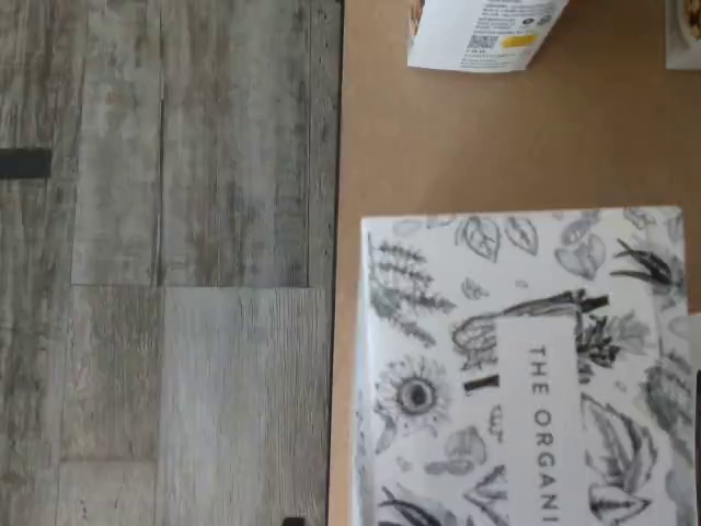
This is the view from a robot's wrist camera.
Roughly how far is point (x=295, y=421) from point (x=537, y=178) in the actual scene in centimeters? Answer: 18.6cm
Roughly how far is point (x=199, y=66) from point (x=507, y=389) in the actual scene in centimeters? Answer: 33.6cm
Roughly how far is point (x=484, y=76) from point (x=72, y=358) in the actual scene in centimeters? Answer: 27.0cm
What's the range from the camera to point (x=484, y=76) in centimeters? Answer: 32.4cm
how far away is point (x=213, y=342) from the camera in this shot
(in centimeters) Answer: 37.8cm
